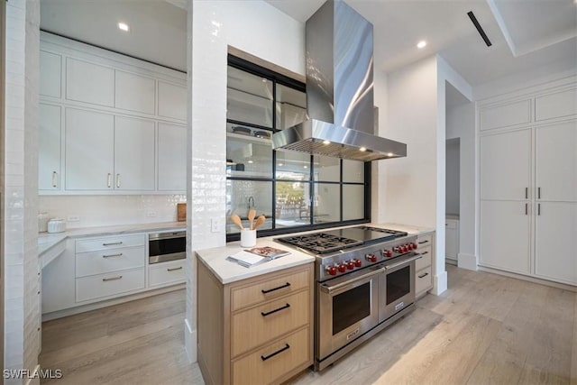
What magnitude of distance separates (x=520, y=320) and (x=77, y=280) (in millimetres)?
4558

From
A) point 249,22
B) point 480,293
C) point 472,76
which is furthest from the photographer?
point 472,76

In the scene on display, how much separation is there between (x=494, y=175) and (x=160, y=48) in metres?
5.09

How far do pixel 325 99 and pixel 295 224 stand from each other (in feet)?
4.41

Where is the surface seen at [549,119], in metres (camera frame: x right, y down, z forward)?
(3.53, -0.99, 2.96)

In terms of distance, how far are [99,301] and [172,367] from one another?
1454mm

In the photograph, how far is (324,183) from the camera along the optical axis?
282cm

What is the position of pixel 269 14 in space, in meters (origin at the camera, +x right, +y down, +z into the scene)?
(-0.18, -1.66, 2.04)

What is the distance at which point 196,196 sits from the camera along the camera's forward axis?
1668mm

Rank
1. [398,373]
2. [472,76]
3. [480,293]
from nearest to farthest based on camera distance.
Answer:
[398,373] → [480,293] → [472,76]

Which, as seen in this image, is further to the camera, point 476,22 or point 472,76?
point 472,76

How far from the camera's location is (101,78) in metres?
2.66

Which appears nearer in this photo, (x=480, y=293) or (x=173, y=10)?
(x=173, y=10)

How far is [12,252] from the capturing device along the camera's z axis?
1244mm

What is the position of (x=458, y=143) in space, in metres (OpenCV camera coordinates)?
(3.41, -0.98, 4.40)

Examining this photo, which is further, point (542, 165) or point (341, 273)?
point (542, 165)

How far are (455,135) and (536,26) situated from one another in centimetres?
163

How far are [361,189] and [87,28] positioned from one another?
3.80 metres

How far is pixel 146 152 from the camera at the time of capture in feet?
9.70

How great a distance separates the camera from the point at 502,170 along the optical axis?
3.35 metres

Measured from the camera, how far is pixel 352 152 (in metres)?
2.35

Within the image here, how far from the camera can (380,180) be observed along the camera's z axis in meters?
3.19

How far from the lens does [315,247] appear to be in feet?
5.71
